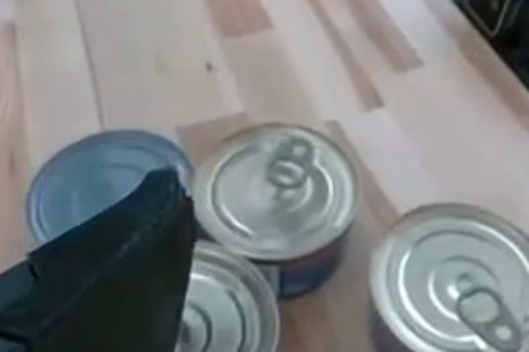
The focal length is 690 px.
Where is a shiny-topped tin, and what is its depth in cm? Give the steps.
Pixel: (93, 173)
Endpoints: (26, 205), (175, 146)
Size in the image = sqrt((175 - 26)**2 + (205 - 146)**2) = 160 px
True size ~ 8.1 cm
Depth = focal length * true size / size in the image = 690 * 8.1 / 160 = 34.9 cm
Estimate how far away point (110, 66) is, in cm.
47.0
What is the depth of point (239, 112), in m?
0.444
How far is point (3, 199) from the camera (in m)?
0.386
